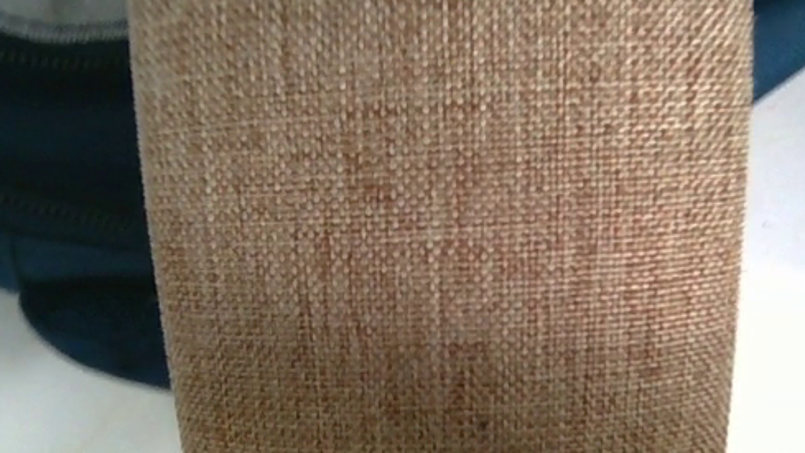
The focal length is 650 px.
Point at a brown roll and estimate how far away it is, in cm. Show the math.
Pixel: (443, 269)
Edges: (162, 301), (736, 301)
Apparent size = 736 - 162 = 574 px
True size ≈ 6.0 cm
Depth = focal length × true size / apparent size = 650 × 6.0 / 574 = 6.8 cm
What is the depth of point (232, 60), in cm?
6.1
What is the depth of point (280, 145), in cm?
6.2
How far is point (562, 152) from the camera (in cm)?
6.2
